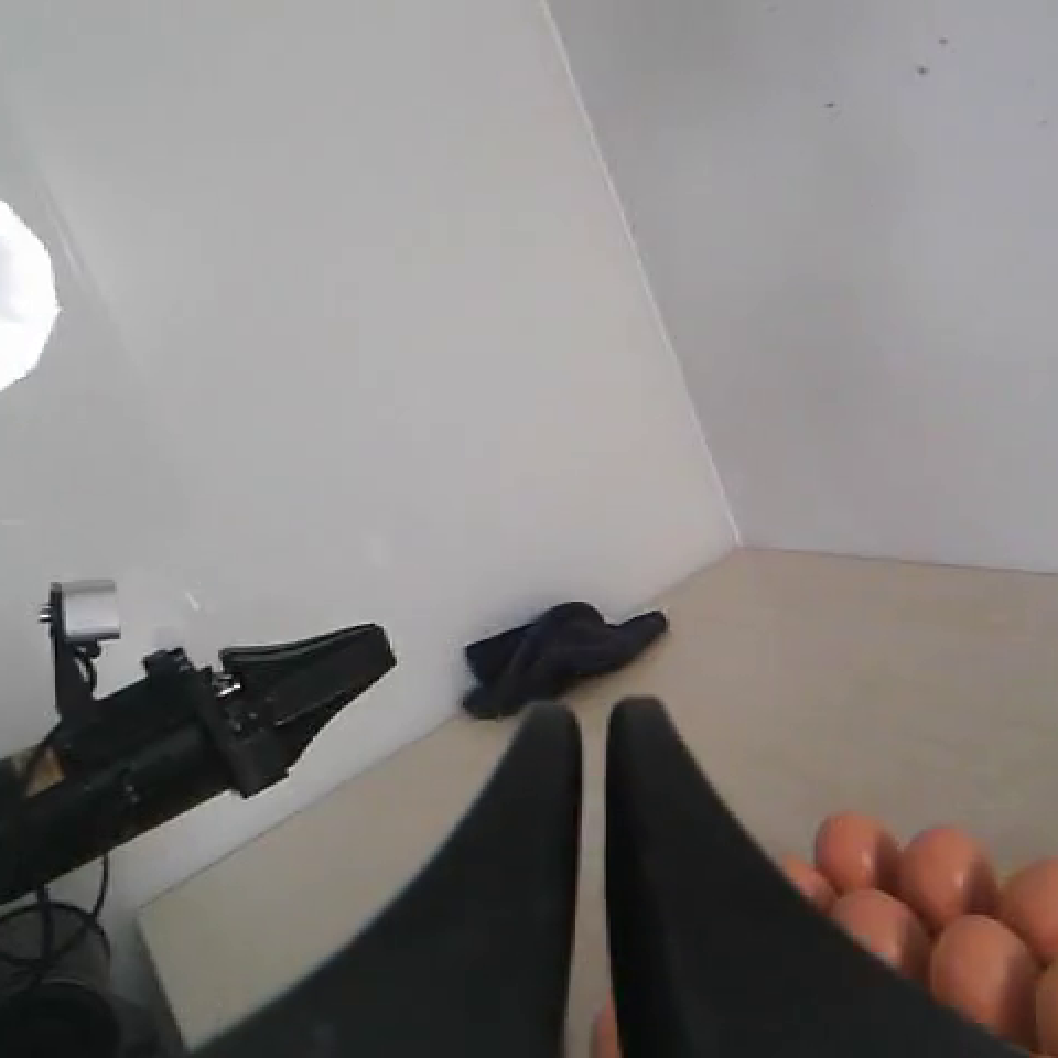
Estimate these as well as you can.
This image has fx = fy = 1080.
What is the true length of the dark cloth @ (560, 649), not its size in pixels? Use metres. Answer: About 0.193 metres.
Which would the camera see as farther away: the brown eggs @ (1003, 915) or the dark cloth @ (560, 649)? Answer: The dark cloth.
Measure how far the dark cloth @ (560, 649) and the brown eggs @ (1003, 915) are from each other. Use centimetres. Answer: About 61.2 centimetres.
